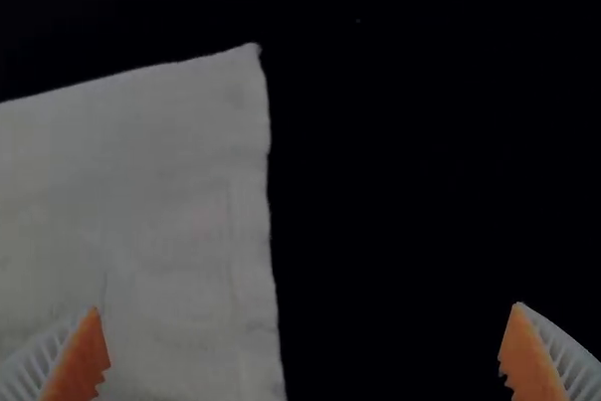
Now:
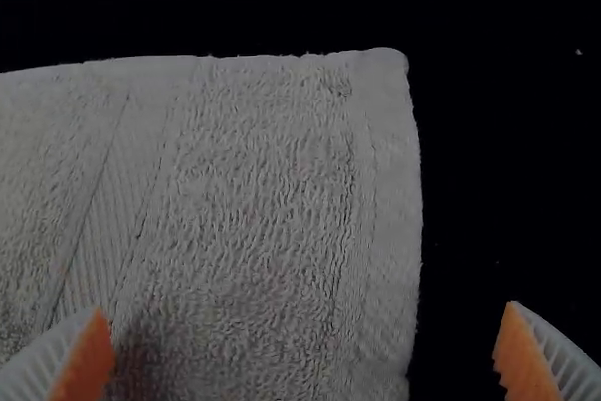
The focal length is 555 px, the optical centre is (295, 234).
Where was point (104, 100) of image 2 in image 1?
[128, 88]
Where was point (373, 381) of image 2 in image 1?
[255, 164]
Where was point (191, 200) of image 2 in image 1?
[175, 118]
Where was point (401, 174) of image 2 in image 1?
[262, 90]
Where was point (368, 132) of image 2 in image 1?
[248, 77]
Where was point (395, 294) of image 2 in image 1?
[262, 133]
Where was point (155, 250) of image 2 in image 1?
[162, 139]
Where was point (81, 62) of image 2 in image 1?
[110, 74]
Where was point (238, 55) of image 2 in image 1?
[188, 58]
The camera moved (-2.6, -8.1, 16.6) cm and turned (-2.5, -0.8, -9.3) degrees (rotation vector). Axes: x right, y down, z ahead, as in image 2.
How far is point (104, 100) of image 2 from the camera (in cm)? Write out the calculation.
In image 1: (128, 88)
Lens distortion: too large to triangulate
Depth ≈ 15.5 cm
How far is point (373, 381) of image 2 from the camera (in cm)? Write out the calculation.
In image 1: (255, 164)
Lens distortion: too large to triangulate
Depth ≈ 11.1 cm
